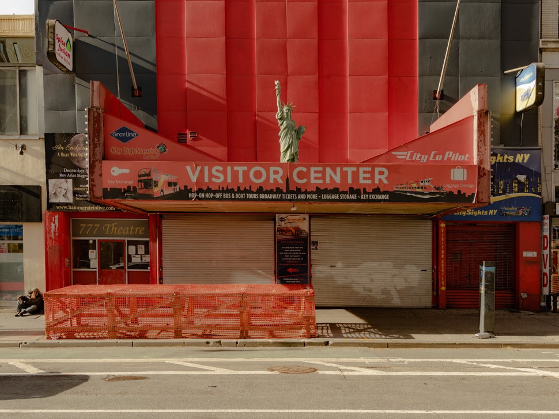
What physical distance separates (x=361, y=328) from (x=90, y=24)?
12.9 metres

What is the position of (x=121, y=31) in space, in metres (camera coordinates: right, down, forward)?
(-5.04, -5.66, 12.75)

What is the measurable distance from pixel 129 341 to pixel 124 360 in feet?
4.04

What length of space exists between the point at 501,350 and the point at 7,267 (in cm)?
1510

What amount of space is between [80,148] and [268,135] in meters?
6.16

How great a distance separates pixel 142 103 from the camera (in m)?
13.4

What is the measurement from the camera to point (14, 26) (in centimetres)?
1335

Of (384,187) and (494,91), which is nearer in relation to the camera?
(384,187)

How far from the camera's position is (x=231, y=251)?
1357 cm

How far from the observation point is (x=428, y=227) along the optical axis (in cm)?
1350

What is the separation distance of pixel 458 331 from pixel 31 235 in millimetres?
13539

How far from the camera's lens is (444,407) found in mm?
5844

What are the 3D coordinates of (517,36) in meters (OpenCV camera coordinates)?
(7.92, -5.76, 13.30)

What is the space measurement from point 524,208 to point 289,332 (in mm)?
9004

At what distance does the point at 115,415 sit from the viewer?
5570 mm

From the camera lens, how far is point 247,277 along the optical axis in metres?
13.6

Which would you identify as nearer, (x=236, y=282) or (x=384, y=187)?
(x=384, y=187)

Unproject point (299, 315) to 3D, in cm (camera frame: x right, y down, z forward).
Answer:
(48, 256, 965)

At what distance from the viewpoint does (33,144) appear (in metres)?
13.3

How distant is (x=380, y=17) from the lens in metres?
13.4

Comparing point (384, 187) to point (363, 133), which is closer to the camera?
point (384, 187)
